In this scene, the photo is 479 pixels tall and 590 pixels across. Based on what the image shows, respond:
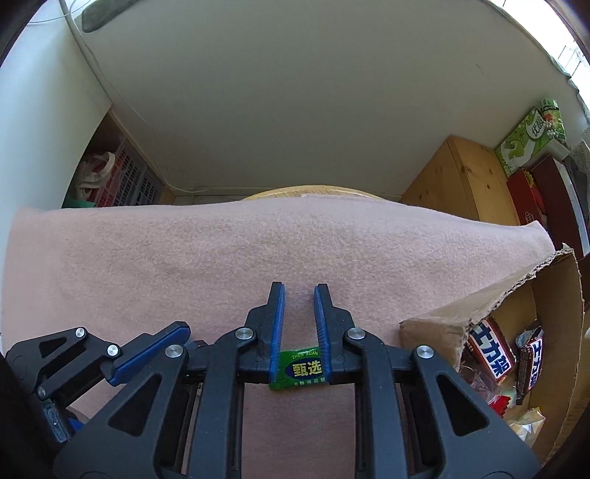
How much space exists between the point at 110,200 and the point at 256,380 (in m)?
0.704

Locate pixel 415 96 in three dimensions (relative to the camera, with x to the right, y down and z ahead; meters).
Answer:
(0.267, -0.304, 0.390)

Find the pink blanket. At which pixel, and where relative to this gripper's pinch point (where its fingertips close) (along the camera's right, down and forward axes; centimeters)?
[184, 258], offset (-7.1, -2.0, 0.2)

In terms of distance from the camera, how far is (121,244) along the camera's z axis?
5.39 inches

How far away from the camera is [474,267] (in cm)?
13.7

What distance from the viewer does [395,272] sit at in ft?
0.425

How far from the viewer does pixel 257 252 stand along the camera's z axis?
0.437ft

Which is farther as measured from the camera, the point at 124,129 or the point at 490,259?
the point at 124,129

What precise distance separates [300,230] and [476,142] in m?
0.695

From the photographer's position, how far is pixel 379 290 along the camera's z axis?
12.5cm

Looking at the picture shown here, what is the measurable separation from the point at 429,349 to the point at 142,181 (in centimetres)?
84.8

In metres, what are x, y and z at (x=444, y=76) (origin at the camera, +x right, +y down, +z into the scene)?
(0.314, -0.332, 0.316)

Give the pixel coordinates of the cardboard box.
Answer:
(575, 295)

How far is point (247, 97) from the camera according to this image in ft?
1.375

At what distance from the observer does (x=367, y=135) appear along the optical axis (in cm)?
52.9

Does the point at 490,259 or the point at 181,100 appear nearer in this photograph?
the point at 490,259

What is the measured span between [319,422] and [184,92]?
566 mm

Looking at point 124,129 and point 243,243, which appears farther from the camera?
point 124,129

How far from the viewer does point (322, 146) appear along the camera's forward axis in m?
0.581
